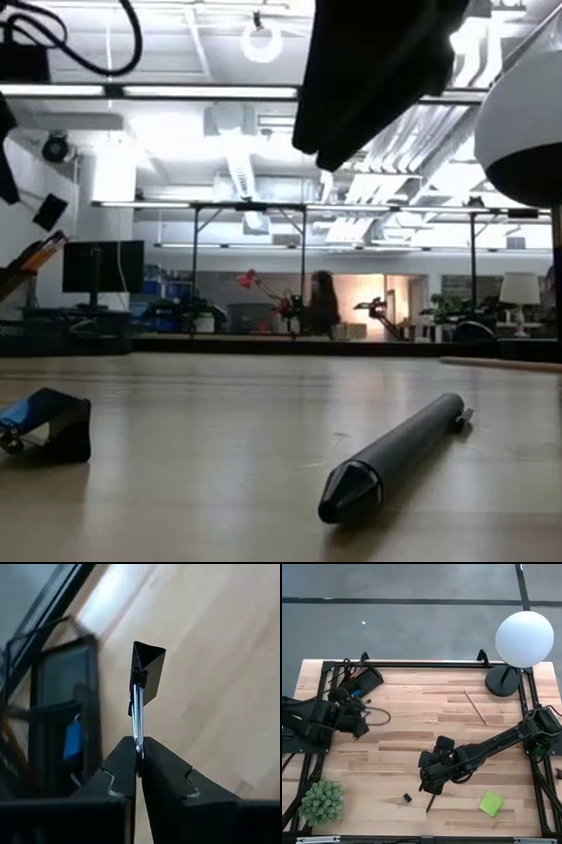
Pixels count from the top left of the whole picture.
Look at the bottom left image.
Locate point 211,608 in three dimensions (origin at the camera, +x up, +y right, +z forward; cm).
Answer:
(10.2, 7.7, 27.8)

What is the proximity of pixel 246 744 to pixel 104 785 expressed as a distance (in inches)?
7.77

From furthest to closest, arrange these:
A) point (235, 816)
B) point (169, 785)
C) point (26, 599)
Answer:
1. point (26, 599)
2. point (169, 785)
3. point (235, 816)

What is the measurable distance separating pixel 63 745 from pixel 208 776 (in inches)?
6.26

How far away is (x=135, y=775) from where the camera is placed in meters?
0.071

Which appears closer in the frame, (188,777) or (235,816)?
(235,816)

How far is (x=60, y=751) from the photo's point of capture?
281 millimetres

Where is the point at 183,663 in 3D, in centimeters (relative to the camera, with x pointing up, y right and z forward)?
(4.3, 4.5, 27.3)

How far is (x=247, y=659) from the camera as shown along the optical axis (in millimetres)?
250

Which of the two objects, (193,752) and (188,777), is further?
(193,752)

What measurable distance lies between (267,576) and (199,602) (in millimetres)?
69

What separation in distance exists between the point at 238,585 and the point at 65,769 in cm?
26.9

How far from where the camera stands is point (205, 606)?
0.281 meters

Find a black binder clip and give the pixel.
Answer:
(147, 672)

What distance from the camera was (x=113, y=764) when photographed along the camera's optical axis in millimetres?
77

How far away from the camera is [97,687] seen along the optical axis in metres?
0.303

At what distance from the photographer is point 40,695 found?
33.6 cm

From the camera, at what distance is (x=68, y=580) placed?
36.3 cm
